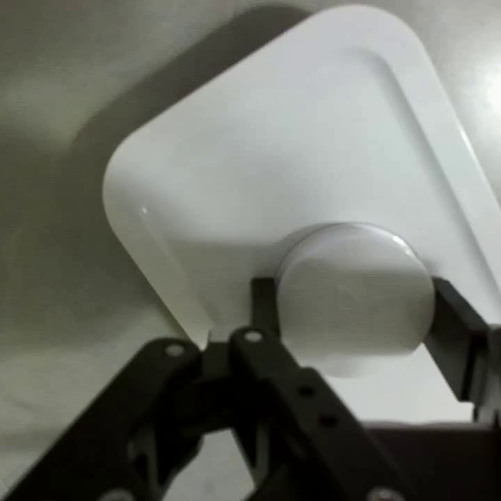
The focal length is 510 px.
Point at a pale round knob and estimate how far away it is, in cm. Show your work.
Location: (355, 299)
Endpoints: (348, 223), (361, 369)
Span in pixels = √((361 - 348)² + (369 - 223)²) = 147 px
Physical span ≈ 4.9 cm
Depth = focal length · physical span / span in pixels = 510 · 4.9 / 147 = 17.0 cm
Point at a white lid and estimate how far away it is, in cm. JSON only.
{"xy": [268, 160], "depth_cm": 15.2}
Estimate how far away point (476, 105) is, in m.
0.175
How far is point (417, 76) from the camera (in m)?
0.140
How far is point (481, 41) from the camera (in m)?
0.168
